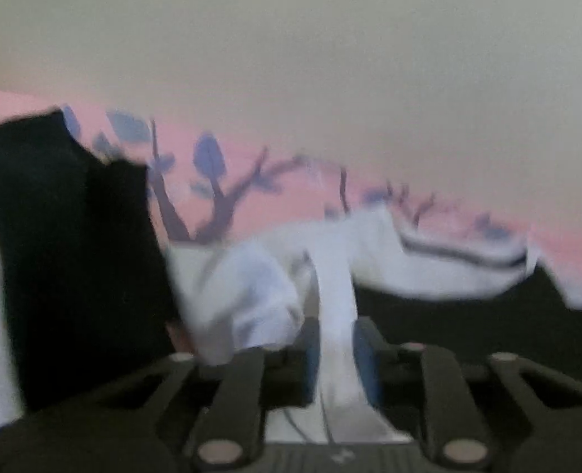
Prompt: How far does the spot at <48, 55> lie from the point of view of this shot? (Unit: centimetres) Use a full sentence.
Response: In camera coordinates, the spot at <48, 55> has a depth of 28.8cm.

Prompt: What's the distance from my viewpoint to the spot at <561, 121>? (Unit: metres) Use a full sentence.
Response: Looking through the camera, the spot at <561, 121> is about 0.314m away.

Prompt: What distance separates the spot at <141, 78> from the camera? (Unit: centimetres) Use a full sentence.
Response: The spot at <141, 78> has a depth from the camera of 30.7cm.

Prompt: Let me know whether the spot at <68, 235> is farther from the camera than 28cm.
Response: no

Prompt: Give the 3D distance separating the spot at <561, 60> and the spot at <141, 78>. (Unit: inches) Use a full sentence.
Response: From the spot at <561, 60> to the spot at <141, 78> it is 13.8in.

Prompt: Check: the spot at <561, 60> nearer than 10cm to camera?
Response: no

